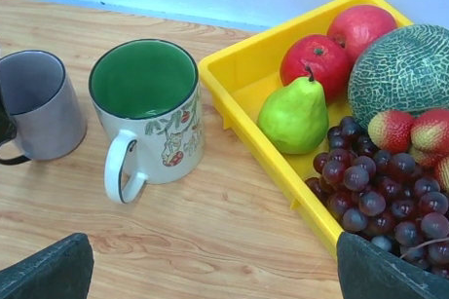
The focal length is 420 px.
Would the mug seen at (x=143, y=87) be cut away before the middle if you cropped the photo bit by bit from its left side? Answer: Yes.
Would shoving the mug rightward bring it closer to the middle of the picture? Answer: Yes.
